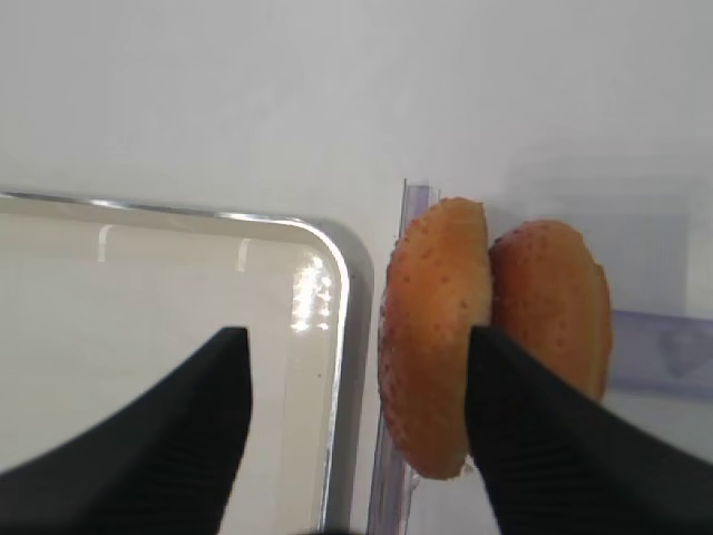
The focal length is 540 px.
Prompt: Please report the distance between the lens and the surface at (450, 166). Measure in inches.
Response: about 10.0 in

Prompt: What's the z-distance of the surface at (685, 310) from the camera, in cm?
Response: about 23.4 cm

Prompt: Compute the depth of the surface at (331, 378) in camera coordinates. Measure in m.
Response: about 0.260 m

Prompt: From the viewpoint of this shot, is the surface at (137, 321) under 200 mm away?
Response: no

